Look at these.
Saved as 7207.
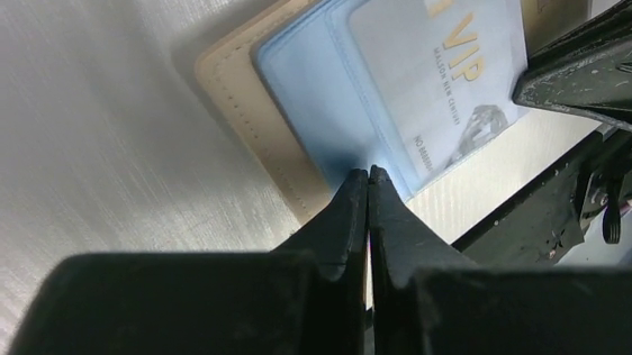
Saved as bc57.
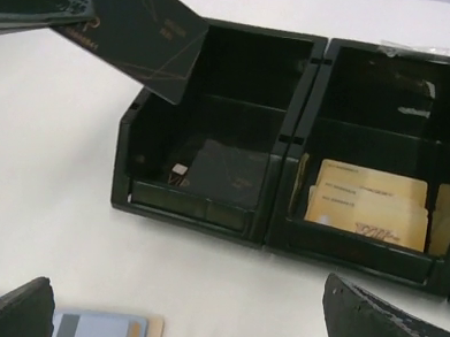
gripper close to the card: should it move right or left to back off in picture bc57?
right
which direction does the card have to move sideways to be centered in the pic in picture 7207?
left
